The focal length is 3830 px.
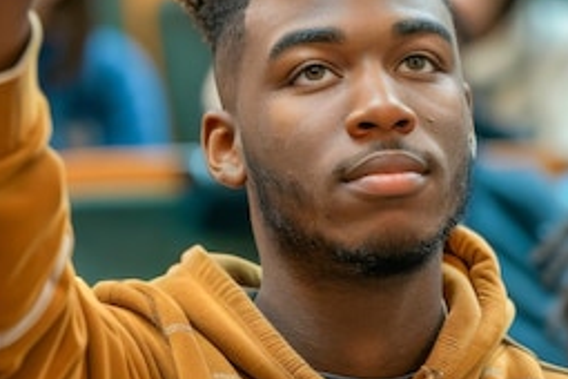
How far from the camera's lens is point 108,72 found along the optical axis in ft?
18.8

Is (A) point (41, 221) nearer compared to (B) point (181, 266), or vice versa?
(A) point (41, 221)

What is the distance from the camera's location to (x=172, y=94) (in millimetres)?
6045

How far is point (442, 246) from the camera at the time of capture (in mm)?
2834

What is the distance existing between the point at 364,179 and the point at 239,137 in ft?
0.72

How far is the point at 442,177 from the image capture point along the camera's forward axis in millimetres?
2735

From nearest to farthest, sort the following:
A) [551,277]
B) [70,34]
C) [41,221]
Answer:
[41,221] < [551,277] < [70,34]

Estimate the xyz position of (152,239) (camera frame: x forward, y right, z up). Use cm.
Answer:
(452, -16, -6)

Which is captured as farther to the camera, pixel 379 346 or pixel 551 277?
pixel 551 277

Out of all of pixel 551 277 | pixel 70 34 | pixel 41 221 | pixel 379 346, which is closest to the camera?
pixel 41 221

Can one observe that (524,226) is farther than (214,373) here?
Yes

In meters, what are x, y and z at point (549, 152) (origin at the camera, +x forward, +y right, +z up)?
(5.26, 0.36, 0.05)

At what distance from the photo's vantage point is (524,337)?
4.04m

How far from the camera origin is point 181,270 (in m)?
2.87

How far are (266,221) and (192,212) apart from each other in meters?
1.71

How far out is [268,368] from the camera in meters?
2.70

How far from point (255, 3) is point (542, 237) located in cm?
154

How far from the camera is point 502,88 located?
576 cm

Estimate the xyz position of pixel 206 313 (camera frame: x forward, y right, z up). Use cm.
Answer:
(276, -6, -9)

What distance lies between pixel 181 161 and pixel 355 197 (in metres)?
1.93

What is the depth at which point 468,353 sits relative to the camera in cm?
277

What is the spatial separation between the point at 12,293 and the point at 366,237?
395mm

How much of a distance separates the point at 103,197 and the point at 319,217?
180cm
